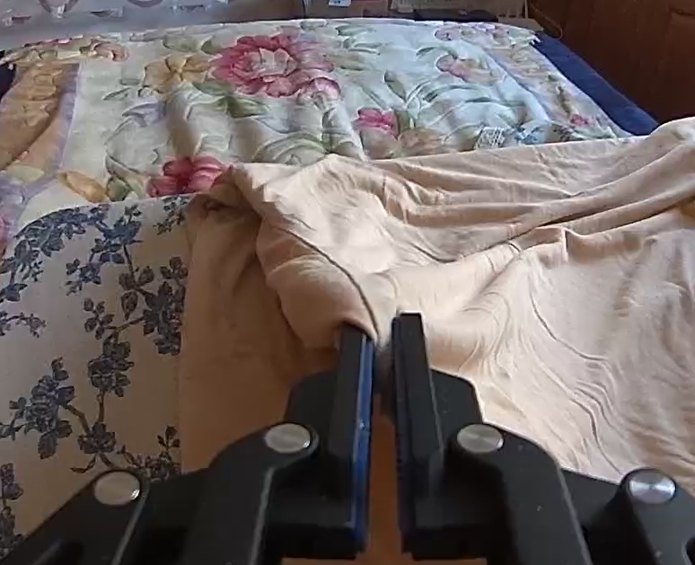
### Tell me how far it is between the point at x=385, y=60 and the point at x=488, y=52. Measure in cm. No need to be exact. Digits only.
29

### For the pink-flowered quilt at x=300, y=77 and the point at x=685, y=401, how much farther from the camera is the first? Measure in cm. No need to be exact. Digits only.
82

### depth of the blue-flowered cover at x=75, y=311
Measure in cm. No need to be exact. Digits only.
29

### Kindly provide the distance between the point at x=536, y=399 and the point at x=309, y=92. Measure in cm. No need to be exact. Digits only.
90

### Find a large peach-coloured garment and give the pixel.
x=614, y=293

